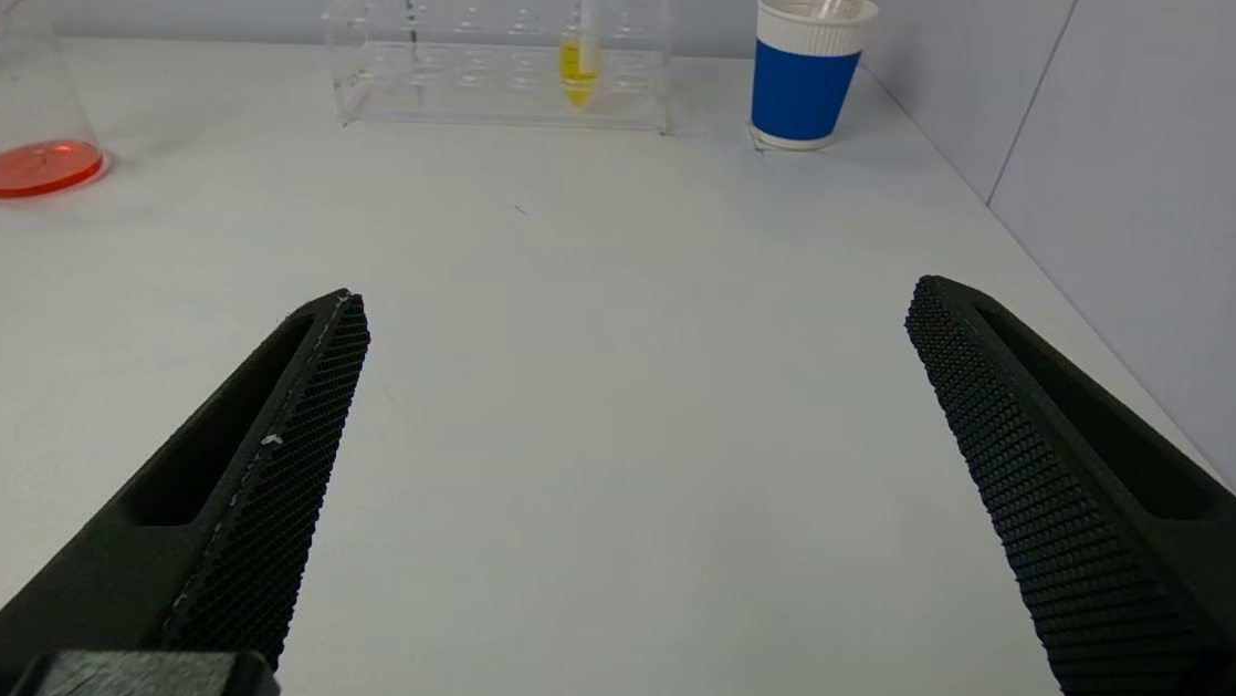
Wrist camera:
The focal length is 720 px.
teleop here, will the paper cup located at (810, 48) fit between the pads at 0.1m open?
yes
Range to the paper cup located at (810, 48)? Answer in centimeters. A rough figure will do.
roughly 45cm
